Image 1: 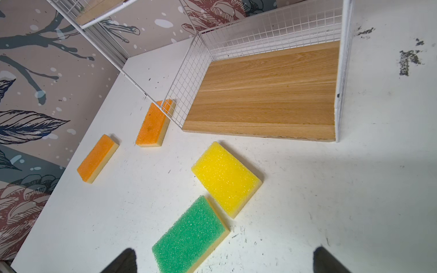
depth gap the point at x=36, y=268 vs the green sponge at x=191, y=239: 17.0 centimeters
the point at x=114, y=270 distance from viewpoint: 7.6 centimeters
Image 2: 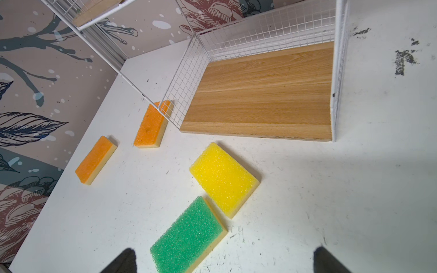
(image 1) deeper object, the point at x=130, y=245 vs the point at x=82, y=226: the point at x=82, y=226
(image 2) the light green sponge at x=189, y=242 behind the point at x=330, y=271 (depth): 20.8 centimeters
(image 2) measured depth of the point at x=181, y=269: 26.9 centimeters
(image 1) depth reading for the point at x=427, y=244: 18.4 centimeters
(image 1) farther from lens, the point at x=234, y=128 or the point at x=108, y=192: the point at x=108, y=192
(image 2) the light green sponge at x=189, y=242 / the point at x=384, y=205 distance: 25.6 centimeters
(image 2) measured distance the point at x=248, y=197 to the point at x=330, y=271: 22.1 centimeters
